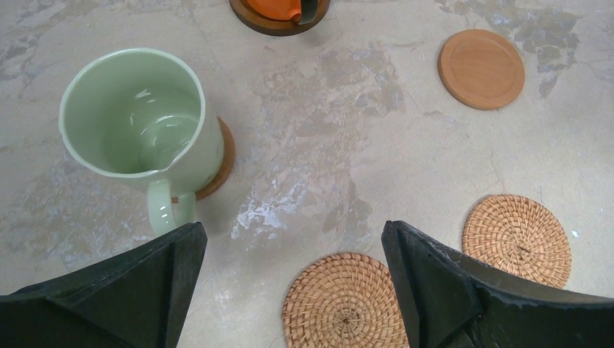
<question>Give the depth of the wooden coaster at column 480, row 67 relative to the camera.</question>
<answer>I'd estimate 31.7 cm.</answer>
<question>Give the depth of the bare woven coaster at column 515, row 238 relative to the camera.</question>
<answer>I'd estimate 27.7 cm.</answer>
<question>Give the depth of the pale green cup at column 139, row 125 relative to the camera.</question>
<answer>I'd estimate 25.3 cm.</answer>
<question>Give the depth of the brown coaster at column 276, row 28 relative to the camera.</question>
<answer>I'd estimate 30.8 cm.</answer>
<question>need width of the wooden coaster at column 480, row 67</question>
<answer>It's about 9.0 cm across.</answer>
